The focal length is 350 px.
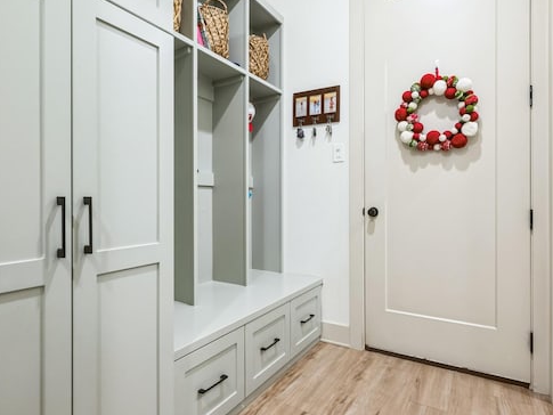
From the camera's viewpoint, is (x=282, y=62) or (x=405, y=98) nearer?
(x=405, y=98)

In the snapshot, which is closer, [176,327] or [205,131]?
[176,327]

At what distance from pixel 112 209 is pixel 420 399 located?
5.18 ft

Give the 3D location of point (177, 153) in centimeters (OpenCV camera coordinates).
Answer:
(-51, -28, 181)

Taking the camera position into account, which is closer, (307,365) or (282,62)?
(307,365)

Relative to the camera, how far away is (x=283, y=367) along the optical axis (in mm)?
1870

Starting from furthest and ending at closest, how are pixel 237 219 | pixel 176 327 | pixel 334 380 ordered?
pixel 237 219, pixel 334 380, pixel 176 327

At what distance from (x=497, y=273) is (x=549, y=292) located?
0.22m

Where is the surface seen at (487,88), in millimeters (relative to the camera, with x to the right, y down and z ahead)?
(1108, -626, 1795)

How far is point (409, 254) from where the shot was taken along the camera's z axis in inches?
79.3

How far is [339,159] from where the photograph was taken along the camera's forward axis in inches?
87.5

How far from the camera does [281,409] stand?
156cm

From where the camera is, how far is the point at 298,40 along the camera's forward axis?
2.39 m

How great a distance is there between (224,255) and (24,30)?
5.20 ft

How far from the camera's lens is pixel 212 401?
1405mm

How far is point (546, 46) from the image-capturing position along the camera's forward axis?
162 centimetres

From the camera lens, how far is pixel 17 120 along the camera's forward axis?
2.62ft

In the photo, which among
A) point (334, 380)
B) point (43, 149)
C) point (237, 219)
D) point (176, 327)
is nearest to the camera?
point (43, 149)

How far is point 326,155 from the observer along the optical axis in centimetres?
227

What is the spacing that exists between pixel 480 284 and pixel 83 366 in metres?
1.83

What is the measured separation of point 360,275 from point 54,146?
5.81 feet

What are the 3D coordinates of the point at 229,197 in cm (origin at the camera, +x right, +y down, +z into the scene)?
(-29, -6, 218)

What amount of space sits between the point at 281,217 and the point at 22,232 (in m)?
1.71
